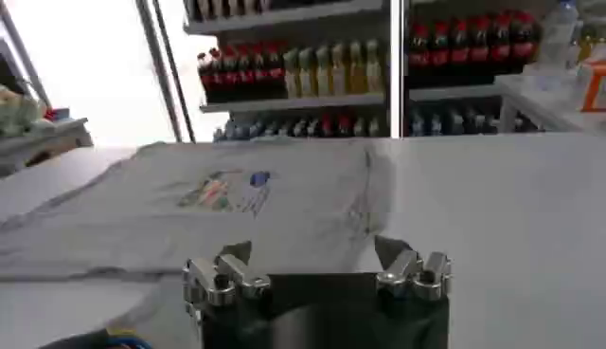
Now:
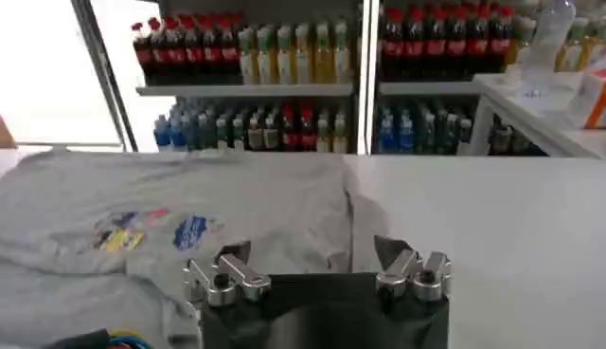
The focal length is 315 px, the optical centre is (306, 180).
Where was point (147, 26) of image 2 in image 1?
[208, 55]
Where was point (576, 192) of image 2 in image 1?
[551, 153]
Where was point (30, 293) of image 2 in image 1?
[161, 215]
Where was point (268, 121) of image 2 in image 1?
[309, 129]
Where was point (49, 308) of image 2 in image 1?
[174, 221]
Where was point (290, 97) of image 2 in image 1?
[328, 107]
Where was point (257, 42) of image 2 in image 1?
[298, 61]
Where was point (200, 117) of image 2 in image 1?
[251, 128]
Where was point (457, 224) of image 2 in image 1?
[448, 174]
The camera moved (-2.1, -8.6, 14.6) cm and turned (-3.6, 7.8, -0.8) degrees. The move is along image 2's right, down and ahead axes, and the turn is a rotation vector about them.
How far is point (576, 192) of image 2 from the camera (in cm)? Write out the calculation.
Match in image 1: (551, 153)
Lens distortion: small
Without the rotation = (551, 153) rotated by (3.6, -7.8, 0.8) degrees = (490, 139)
Parallax in x = 490 - 576 = -86 px
Pixels from centre = 490 - 306 = 184 px
Depth = (focal length * move right - pixels from centre * move ahead) / parallax = (315 * (-2.1) - 184 * 14.6) / (-86) = (-661.5 - 2686.4) / (-86) = -3347.9 / (-86) = 38.9 cm
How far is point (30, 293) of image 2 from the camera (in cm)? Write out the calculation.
Match in image 1: (161, 215)
Lens distortion: small
Without the rotation = (161, 215) rotated by (3.6, -7.8, 0.8) degrees = (106, 194)
Parallax in y = 194 - 293 = -99 px
Pixels from centre = 194 - 180 = 14 px
Depth = (focal length * move down - pixels from centre * move ahead) / parallax = (315 * (-8.6) - 14 * 14.6) / (-99) = (-2709 - 204.4) / (-99) = -2913.4 / (-99) = 29.4 cm
